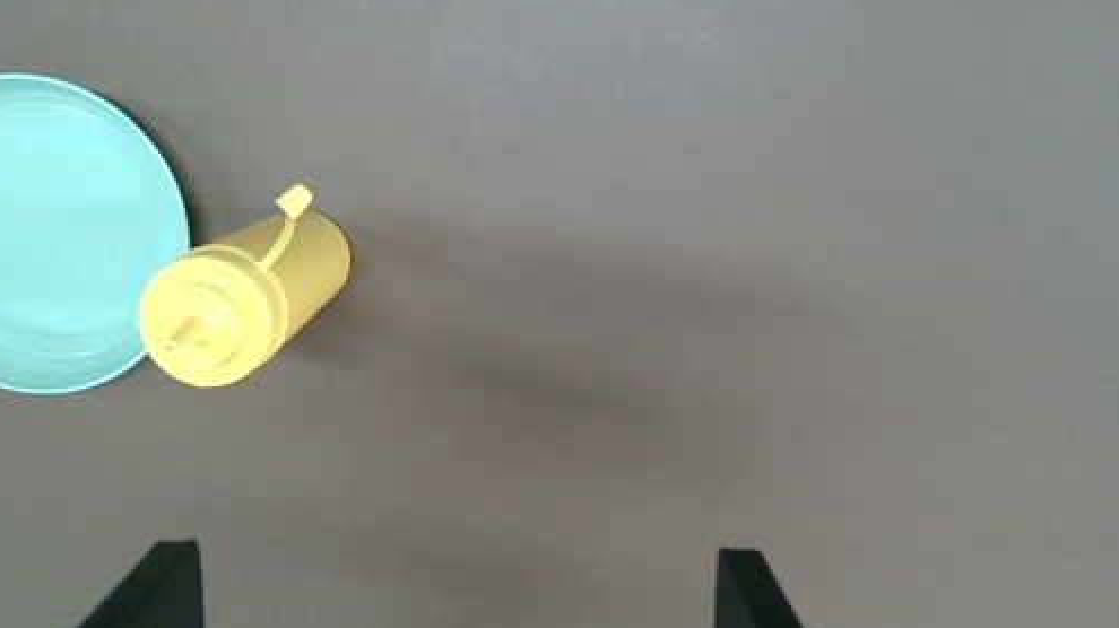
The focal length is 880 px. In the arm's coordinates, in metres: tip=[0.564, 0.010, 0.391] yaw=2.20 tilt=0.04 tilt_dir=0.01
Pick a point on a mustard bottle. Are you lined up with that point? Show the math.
Mustard bottle: at (240, 294)
Where the gripper would land: (516, 251)
Gap right in the picture ≈ -0.119 m
Gap up in the picture ≈ 0.006 m (measured in the arm's xy plane; from this camera angle, the point appears below the landing spot)
Picture right, in the arm's axes = (cos(yaw), sin(yaw)) = (cos(2.20), sin(2.20)) = (-0.589, 0.808)
Picture up, in the arm's axes = (-sin(yaw), cos(yaw)) = (-0.808, -0.589)
Move = gap right * picture right + gap up * picture up = -0.119 * (-0.589, 0.808) + 0.006 * (-0.808, -0.589) = (0.065, -0.100) m
New position = tip + move = (0.564, 0.010) + (0.065, -0.100) = (0.629, -0.090) m
Distance to move = sqrt(0.065^2 + (-0.100)^2) = 0.119 m
Lined up (within 0.02 m)? 0.119 >= 0.02, so no
